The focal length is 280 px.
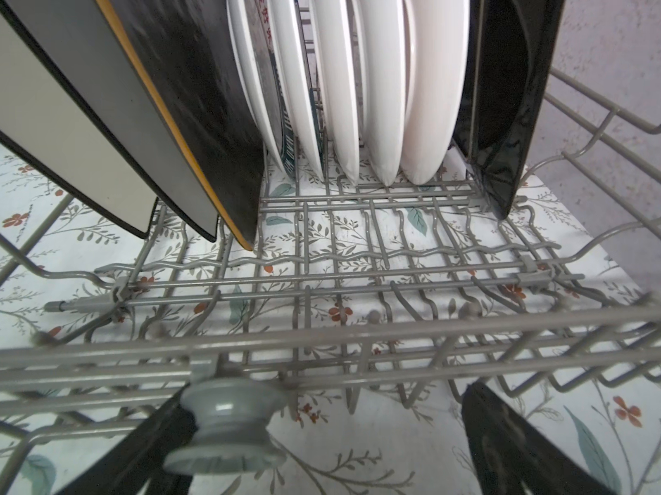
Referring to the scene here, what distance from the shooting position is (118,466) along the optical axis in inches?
2.55

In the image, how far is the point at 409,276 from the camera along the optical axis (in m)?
0.21

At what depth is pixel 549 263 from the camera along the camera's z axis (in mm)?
215

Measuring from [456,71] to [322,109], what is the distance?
0.304ft

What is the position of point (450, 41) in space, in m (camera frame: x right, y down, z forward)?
(0.064, -0.102, 0.144)

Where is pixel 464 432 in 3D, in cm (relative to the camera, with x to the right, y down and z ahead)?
(7.1, 9.1, 14.6)

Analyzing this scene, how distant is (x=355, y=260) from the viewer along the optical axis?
0.22 meters

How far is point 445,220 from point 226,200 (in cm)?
18.4

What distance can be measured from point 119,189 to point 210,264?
76 millimetres

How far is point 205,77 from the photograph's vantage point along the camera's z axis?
0.16 metres

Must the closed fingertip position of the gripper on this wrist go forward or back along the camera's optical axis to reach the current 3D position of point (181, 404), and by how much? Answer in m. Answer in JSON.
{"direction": "back", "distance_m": 0.019}

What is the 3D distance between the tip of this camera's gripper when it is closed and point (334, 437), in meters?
0.07

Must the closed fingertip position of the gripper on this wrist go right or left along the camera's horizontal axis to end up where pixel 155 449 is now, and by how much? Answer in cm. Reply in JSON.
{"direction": "left", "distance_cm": 4.9}

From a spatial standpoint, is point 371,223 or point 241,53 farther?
point 371,223

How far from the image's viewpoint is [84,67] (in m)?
0.12

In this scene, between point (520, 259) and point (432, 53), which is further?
point (520, 259)

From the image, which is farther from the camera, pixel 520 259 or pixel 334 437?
pixel 520 259

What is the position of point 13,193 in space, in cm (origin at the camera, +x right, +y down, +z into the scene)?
(-28.6, -4.6, 25.7)

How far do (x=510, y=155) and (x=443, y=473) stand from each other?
0.619ft

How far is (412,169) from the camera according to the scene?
210 mm

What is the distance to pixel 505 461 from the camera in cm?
7.9

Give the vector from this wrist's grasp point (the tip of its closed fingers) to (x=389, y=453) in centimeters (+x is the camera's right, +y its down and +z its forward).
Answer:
(2.8, 5.0, 4.7)

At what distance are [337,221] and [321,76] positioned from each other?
107 millimetres

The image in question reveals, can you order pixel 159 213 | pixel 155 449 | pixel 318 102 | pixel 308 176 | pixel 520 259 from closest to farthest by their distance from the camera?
pixel 155 449
pixel 318 102
pixel 520 259
pixel 159 213
pixel 308 176

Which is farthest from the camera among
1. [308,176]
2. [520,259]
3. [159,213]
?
[308,176]

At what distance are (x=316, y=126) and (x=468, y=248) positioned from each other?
0.15 m

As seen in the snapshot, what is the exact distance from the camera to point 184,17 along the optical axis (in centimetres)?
14.2
